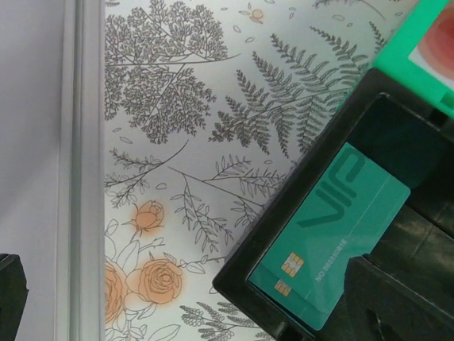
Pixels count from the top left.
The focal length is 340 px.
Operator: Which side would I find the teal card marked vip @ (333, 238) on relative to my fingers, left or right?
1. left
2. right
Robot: 2
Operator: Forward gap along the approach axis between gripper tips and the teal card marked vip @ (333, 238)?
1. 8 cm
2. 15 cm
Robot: 1
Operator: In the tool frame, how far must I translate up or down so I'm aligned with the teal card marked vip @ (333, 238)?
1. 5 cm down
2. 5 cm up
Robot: 1
